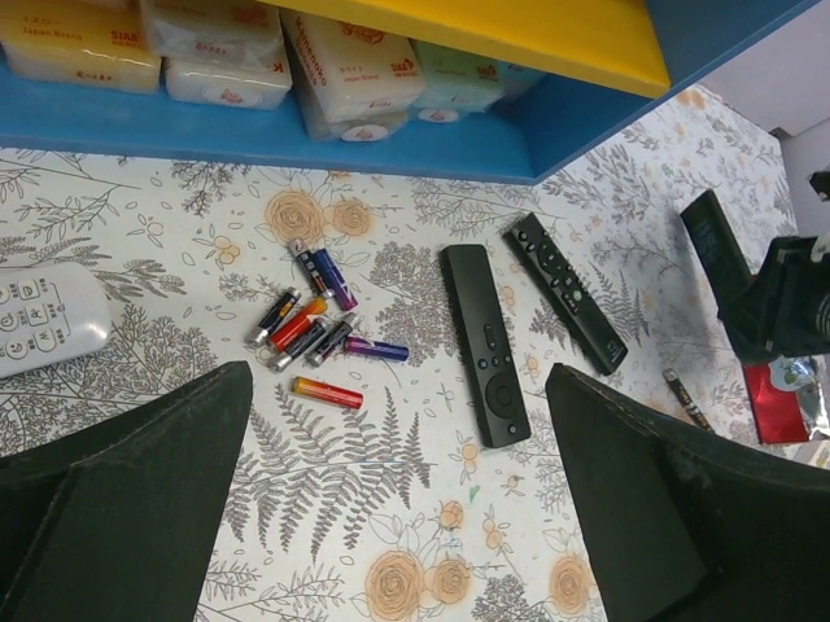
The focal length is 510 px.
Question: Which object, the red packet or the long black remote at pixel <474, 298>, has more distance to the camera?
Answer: red packet

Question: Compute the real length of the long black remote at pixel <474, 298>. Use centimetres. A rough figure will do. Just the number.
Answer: 15

